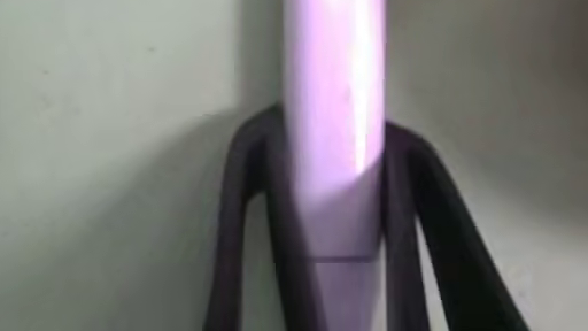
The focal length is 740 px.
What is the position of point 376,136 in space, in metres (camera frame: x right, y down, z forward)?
(0.016, -0.006, 0.147)

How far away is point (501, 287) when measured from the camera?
125mm

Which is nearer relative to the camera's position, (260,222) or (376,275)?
(260,222)

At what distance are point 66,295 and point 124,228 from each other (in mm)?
15

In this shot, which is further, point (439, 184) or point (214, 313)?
point (439, 184)

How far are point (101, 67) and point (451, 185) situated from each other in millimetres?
70

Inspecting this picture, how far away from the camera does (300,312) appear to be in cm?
13.9

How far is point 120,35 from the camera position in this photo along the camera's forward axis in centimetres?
12.1

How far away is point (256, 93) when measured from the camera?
4.89 inches

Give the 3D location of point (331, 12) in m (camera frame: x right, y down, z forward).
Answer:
(0.007, -0.029, 0.142)

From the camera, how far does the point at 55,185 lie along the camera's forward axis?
0.402 ft

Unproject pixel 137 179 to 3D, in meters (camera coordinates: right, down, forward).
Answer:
(-0.026, 0.002, 0.124)

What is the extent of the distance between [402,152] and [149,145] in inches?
2.08

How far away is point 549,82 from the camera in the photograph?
0.129 metres

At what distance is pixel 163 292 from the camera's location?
127 mm

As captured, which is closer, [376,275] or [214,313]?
[214,313]

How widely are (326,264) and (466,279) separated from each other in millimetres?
28

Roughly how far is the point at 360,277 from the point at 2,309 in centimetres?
6.7

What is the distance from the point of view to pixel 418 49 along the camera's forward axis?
0.413 ft

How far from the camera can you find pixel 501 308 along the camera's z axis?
0.121m

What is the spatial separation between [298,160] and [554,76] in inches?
1.95
